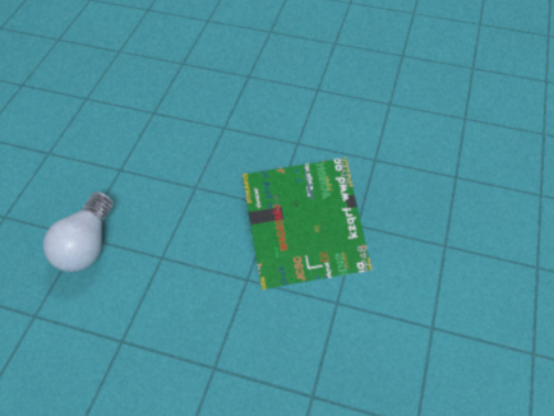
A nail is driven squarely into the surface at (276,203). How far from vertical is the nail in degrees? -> 18 deg
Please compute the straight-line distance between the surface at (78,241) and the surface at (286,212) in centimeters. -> 9.5 centimetres
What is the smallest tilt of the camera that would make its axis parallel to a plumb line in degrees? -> 34 deg
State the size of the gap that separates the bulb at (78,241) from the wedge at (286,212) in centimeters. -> 6.3 centimetres
